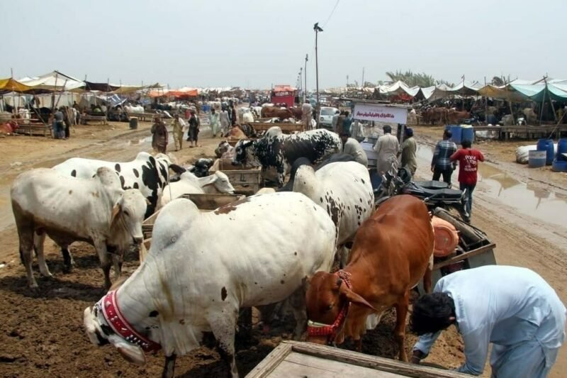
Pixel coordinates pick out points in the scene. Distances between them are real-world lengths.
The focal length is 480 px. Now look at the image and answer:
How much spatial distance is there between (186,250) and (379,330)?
2.77 meters

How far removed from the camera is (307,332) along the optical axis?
3400 mm

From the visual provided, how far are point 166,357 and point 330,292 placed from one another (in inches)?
61.3

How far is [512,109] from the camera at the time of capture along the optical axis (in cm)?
3334

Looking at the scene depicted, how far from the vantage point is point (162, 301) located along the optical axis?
145 inches

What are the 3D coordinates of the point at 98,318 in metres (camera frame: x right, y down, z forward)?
(-1.44, 1.01, 3.71)

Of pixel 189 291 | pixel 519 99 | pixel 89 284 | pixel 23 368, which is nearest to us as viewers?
pixel 189 291

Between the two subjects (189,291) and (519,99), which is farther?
(519,99)

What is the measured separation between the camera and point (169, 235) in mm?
3719

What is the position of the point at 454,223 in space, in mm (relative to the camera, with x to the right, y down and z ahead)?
(2313, 469, 6457)

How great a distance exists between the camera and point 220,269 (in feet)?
12.3

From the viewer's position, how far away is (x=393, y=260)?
4.39 meters

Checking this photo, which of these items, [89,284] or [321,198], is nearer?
[321,198]

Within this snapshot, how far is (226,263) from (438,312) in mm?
1639

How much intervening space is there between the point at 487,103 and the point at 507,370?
127ft

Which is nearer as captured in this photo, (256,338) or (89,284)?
(256,338)

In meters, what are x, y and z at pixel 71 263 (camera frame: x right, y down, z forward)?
(-3.29, 1.16, 7.43)

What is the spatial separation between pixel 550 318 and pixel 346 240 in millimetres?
3464

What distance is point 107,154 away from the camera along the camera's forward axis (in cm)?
2066

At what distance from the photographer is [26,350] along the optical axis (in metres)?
4.98

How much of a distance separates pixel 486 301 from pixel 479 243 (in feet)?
10.0

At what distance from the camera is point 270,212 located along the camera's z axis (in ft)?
13.7

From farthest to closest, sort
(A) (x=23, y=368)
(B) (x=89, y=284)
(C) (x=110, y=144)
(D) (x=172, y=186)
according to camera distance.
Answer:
(C) (x=110, y=144), (D) (x=172, y=186), (B) (x=89, y=284), (A) (x=23, y=368)
